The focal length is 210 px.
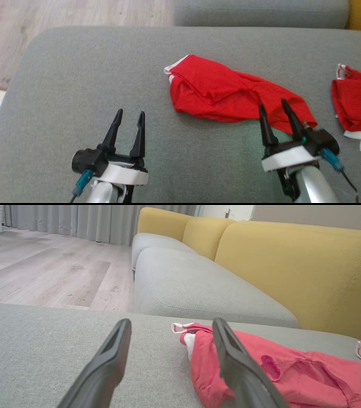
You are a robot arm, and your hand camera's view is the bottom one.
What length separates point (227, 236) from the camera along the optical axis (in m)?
1.534

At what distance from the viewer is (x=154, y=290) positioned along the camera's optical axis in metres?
0.717

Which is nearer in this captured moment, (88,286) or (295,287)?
(295,287)

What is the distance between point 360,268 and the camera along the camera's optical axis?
66.1cm

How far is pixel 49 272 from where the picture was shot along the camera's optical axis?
1.556m

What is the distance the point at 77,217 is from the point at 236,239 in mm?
2814

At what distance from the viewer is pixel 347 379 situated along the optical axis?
28.6 cm

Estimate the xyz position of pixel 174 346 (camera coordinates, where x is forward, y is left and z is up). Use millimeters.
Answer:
(329, 10, -64)

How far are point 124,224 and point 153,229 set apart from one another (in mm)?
920

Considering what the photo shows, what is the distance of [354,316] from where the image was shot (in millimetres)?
711

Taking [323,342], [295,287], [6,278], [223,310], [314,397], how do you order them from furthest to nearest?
1. [6,278]
2. [295,287]
3. [223,310]
4. [323,342]
5. [314,397]

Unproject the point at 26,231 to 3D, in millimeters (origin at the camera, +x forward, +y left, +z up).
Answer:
(2881, 2271, 1108)

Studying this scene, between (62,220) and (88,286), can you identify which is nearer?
(88,286)

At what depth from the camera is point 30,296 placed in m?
1.142

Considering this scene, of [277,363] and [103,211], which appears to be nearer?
[277,363]

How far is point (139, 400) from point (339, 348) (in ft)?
1.596

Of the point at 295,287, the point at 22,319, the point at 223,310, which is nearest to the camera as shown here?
the point at 22,319

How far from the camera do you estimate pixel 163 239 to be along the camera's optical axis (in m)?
2.127

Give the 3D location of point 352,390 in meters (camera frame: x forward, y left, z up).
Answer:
(0.271, -0.227, -0.111)

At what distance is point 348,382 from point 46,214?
12.756 ft

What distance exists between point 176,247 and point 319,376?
1.578 m

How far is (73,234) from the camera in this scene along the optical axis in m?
3.222

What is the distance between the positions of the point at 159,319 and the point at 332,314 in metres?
0.641
